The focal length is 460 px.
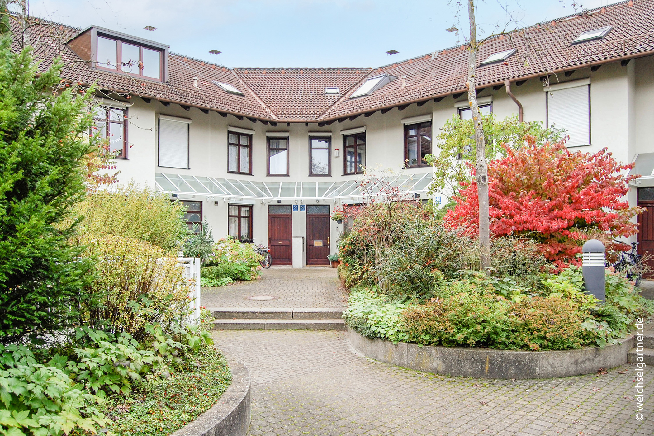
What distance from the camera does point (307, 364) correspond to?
20.3 feet

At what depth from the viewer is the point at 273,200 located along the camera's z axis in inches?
795

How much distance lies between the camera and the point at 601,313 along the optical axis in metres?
6.27

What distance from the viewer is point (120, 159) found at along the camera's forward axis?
51.6ft

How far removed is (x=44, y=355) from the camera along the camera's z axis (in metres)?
3.47

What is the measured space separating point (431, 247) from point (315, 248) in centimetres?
1373

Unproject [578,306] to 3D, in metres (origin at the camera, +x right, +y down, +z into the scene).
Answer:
(3.39, 1.20, 6.18)

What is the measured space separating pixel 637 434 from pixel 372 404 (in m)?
2.34

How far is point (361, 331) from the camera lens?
22.2 feet

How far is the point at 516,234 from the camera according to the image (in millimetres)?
8531

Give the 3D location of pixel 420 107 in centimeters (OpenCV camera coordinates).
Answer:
(364, -430, 1792)

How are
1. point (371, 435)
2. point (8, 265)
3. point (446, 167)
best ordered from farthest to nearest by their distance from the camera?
point (446, 167) → point (371, 435) → point (8, 265)

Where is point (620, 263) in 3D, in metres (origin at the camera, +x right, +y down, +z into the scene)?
(7.76, 1.21, 12.13)

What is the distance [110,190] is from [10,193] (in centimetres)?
1164

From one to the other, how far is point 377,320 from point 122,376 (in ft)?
12.2

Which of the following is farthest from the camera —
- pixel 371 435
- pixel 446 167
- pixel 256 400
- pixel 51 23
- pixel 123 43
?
pixel 123 43

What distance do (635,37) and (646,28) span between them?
1.83 ft

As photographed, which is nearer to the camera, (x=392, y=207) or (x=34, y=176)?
(x=34, y=176)

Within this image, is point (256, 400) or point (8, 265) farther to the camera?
point (256, 400)

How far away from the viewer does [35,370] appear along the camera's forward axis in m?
3.14

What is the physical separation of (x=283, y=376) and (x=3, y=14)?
469cm

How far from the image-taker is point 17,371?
2.83m
